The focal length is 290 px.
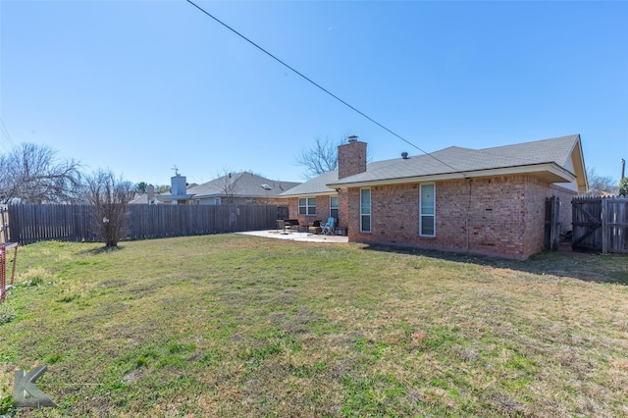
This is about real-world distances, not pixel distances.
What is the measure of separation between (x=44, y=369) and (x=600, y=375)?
4958 millimetres

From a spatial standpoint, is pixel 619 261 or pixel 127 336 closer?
pixel 127 336

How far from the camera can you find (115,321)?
3.94 m

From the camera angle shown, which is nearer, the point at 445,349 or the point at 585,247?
the point at 445,349

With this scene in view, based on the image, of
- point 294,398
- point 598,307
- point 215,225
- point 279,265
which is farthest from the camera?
point 215,225

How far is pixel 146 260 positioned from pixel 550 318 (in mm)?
9443

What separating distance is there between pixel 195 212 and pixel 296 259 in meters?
12.1

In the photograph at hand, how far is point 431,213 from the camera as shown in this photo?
9.85 metres

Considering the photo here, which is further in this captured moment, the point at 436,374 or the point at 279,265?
the point at 279,265

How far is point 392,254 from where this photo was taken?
9.09 m

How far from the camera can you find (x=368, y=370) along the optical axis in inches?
106

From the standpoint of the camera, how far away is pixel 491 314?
404 centimetres

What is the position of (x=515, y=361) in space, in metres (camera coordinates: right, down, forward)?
(1.95, 1.48, 2.81)

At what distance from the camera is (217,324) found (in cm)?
378

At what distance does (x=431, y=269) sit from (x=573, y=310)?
2.93 meters

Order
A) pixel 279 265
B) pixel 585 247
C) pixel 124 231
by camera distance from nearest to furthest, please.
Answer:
pixel 279 265 < pixel 585 247 < pixel 124 231

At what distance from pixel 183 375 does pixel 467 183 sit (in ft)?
29.4

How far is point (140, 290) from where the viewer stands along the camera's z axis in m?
5.38

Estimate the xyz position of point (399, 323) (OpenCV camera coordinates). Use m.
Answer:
(1.11, 1.47, 3.75)

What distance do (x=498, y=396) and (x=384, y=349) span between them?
41.6 inches

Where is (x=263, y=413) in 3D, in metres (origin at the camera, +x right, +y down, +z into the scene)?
(-0.37, 1.52, 2.15)

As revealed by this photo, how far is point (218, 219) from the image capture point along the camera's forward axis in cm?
1906

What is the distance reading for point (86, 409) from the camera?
7.30 feet
